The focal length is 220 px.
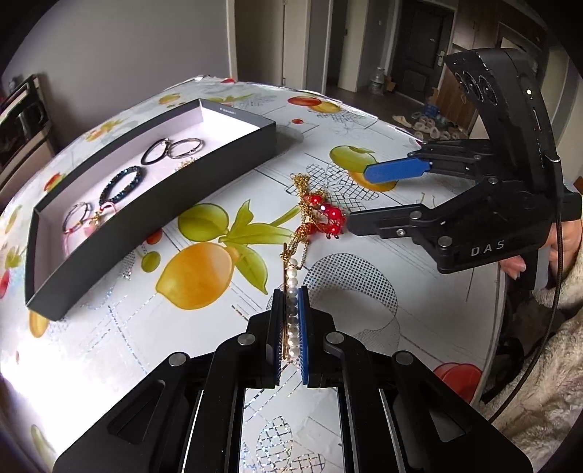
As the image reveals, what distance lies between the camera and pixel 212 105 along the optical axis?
253 mm

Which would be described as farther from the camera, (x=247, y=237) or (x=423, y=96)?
(x=423, y=96)

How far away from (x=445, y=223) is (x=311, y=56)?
245.7cm

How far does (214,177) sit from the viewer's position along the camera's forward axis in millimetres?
186

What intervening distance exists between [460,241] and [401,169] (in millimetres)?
105

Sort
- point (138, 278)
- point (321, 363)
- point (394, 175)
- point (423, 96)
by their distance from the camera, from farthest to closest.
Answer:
1. point (423, 96)
2. point (394, 175)
3. point (138, 278)
4. point (321, 363)

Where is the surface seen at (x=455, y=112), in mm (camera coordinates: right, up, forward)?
(2288, 1804, 2125)

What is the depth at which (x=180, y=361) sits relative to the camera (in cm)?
6.3

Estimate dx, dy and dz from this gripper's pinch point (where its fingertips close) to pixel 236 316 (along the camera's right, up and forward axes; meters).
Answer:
(-0.034, -0.013, 0.002)

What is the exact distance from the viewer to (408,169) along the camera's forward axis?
0.546 ft

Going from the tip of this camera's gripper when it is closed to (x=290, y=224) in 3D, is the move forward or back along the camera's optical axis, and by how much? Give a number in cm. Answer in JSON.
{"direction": "forward", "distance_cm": 4.6}

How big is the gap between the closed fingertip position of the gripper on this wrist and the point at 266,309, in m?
0.02

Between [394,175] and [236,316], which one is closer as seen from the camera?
[236,316]

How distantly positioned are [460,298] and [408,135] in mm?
267

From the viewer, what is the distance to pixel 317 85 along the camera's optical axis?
207.7 cm

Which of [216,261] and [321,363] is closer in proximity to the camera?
[321,363]

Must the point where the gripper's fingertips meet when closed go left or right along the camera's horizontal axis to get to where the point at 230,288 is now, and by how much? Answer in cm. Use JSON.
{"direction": "left", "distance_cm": 4.1}

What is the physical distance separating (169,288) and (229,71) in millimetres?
1762

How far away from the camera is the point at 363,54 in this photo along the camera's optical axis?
2.17 metres

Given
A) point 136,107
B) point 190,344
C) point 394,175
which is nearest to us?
point 190,344

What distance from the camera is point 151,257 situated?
154mm

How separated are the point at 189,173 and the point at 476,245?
198 mm

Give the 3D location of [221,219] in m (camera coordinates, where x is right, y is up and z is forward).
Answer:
(-0.058, 0.018, 0.179)

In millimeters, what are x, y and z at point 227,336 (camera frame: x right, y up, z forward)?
(-39, -58, 125)

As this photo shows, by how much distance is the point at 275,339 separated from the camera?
0.08 meters

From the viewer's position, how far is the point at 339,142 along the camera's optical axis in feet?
0.85

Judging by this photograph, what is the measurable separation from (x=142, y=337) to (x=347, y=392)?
13.6 cm
